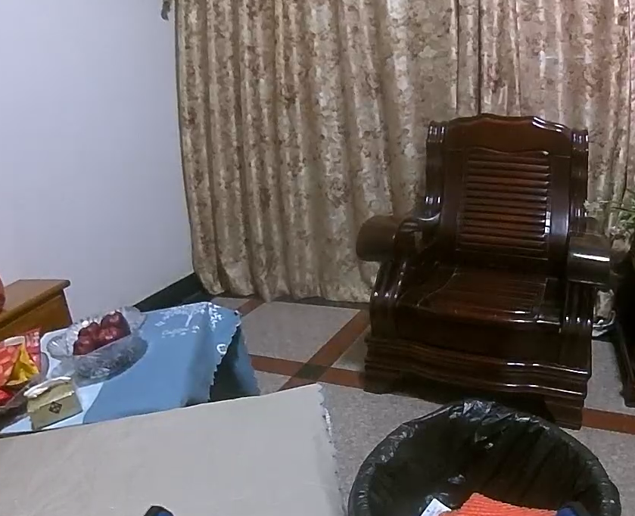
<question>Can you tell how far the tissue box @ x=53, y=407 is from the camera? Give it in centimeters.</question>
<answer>The tissue box @ x=53, y=407 sits about 80.5 centimeters away.</answer>
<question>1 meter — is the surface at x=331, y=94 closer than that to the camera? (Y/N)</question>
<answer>N.</answer>
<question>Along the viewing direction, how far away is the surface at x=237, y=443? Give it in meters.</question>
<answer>It's 0.693 meters away.</answer>
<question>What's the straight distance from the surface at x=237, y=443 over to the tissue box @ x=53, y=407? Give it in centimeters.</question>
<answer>I get 43.0 centimeters.</answer>
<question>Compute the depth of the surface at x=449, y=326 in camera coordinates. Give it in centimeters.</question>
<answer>Approximately 146.4 centimeters.</answer>
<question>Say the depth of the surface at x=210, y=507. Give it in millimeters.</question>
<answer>It's 557 millimeters away.</answer>
